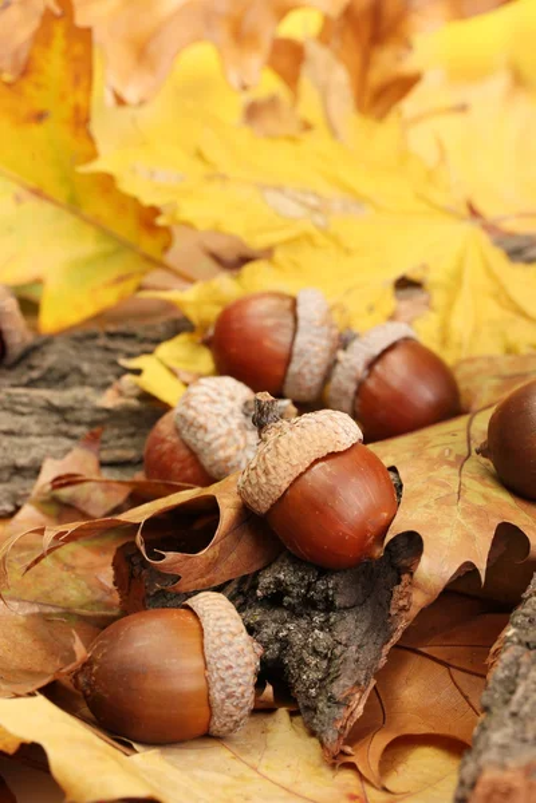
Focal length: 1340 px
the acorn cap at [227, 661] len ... 0.8 inches
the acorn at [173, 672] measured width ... 0.7 inches
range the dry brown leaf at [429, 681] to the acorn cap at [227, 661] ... 1.3 inches
